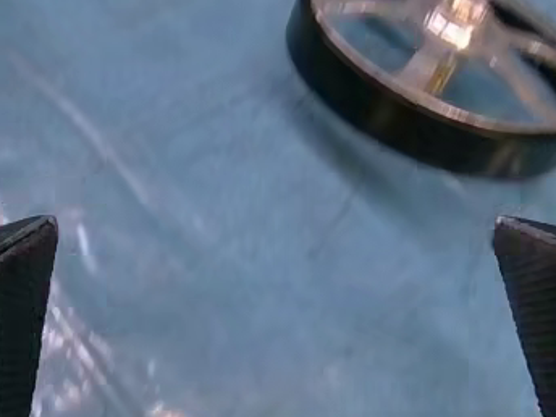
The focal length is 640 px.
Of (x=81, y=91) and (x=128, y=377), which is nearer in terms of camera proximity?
(x=128, y=377)

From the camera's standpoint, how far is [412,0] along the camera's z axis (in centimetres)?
17.4

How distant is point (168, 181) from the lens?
0.541 feet

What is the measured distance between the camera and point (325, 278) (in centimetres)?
15.7

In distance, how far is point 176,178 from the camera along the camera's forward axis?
0.543 feet

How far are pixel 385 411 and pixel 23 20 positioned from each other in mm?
151

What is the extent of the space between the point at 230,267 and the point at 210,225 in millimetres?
12

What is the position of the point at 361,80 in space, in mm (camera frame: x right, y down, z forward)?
(19, -30, 153)

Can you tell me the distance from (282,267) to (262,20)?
0.086m

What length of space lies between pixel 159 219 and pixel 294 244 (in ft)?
0.113

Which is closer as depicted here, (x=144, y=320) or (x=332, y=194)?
(x=144, y=320)

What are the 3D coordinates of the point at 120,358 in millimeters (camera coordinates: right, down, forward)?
(-35, 33, 139)

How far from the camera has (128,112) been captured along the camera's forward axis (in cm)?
17.5

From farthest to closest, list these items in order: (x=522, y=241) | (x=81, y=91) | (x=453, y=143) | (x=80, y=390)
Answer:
(x=81, y=91), (x=453, y=143), (x=80, y=390), (x=522, y=241)

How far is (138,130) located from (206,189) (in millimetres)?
27

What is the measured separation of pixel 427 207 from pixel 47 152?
0.331 feet

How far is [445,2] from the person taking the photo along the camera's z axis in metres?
0.172

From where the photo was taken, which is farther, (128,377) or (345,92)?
(345,92)

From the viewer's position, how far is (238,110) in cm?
18.0

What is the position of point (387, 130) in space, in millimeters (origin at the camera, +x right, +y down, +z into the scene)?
(26, -19, 156)

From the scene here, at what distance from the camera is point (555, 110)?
0.530ft

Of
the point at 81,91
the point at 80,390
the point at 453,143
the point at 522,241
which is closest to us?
the point at 522,241

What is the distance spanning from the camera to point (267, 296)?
0.152 m
